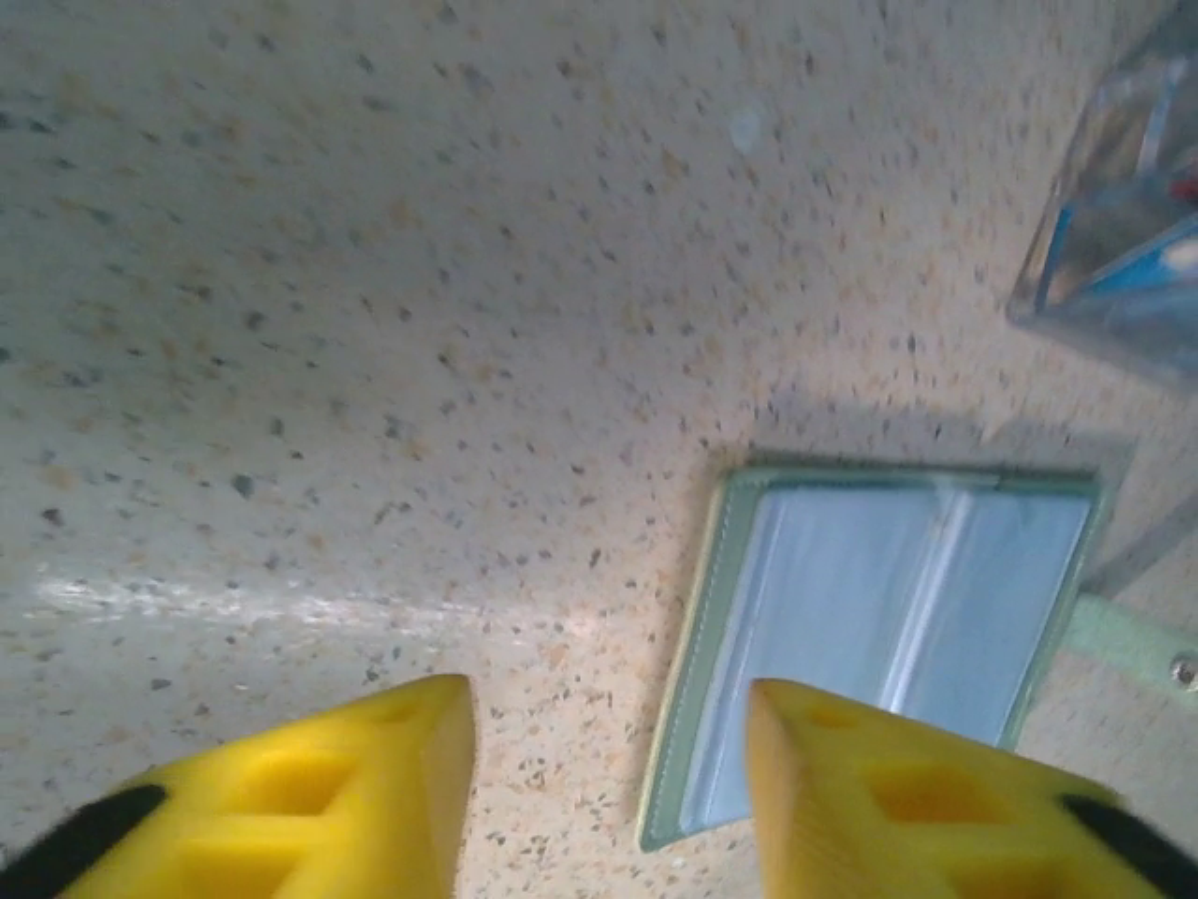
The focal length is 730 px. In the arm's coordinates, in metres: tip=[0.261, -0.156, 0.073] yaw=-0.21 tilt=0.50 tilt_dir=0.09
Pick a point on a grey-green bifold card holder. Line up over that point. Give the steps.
Grey-green bifold card holder: at (912, 590)
Spot straight below the gripper: (465, 529)
Offset right in the image ≈ 0.121 m
Offset up in the image ≈ -0.040 m
Image right, in the arm's axes = (cos(yaw), sin(yaw)) = (cos(-0.21), sin(-0.21)) = (0.978, -0.208)
Image up, in the arm's axes = (-sin(yaw), cos(yaw)) = (0.208, 0.978)
Move = offset right × image right + offset up × image up = 0.121 × (0.978, -0.208) + (-0.040) × (0.208, 0.978) = (0.110, -0.064) m
New position = tip + move = (0.261, -0.156) + (0.110, -0.064) = (0.371, -0.220) m
Distance to move = √(0.110² + (-0.064)²) = 0.127 m
Already lined up (within 0.02 m)? 0.127 ≥ 0.02, so no
